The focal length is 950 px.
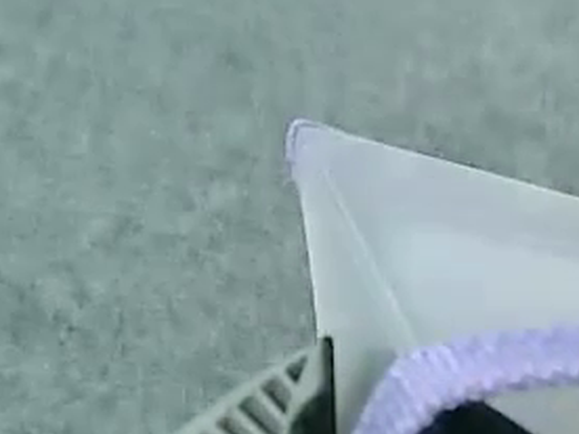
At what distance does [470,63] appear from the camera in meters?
0.416

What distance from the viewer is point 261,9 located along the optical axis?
1.407 feet

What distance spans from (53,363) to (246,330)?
0.060 m

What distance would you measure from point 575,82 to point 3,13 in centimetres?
24.7

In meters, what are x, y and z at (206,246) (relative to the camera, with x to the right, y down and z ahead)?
(-0.029, 0.010, 0.341)

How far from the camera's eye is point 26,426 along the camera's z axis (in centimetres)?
29.4

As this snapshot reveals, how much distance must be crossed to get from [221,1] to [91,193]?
4.87 inches

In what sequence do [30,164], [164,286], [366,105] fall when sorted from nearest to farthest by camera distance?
[164,286] → [30,164] → [366,105]

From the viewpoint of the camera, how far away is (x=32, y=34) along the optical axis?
406 mm

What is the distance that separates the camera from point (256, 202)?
0.356 metres

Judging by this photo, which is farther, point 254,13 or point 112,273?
point 254,13

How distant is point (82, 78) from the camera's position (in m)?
0.391

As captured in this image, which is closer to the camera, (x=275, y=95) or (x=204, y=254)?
(x=204, y=254)

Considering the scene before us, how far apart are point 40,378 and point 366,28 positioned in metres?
0.212

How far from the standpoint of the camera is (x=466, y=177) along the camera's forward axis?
364mm

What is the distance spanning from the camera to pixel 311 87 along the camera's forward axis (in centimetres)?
39.8

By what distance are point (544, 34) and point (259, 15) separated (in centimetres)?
13.3

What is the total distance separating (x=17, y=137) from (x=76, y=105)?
0.026m

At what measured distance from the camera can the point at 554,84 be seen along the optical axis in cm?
41.2

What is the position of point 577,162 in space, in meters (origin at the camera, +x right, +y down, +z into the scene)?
(0.119, -0.023, 0.381)

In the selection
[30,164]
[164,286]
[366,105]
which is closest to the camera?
[164,286]

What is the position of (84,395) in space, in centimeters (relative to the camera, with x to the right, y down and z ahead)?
(-6.2, 5.5, 30.1)

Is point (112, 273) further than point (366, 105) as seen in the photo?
No
